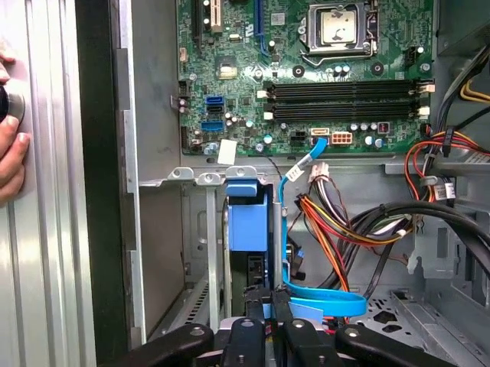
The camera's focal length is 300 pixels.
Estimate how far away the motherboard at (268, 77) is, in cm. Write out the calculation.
Actual size ≈ 24.7 cm
Endpoints: (179, 77), (431, 77)
Size in pixels = 431 - 179 = 252 px
Depth = focal length × actual size / size in pixels = 300 × 24.7 / 252 = 29.4 cm
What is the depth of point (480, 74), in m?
0.29
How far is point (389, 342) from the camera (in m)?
0.10
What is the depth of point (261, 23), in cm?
29.6
